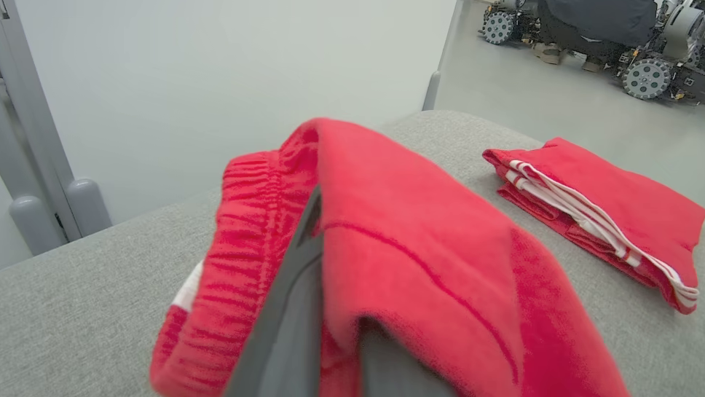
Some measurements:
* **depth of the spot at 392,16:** 784 mm.
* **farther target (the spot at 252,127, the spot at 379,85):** The spot at 379,85.
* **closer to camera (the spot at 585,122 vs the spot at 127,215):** The spot at 127,215.
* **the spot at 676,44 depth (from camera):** 1961 mm.
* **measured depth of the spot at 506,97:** 1801 mm.
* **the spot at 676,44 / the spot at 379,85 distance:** 2102 mm.
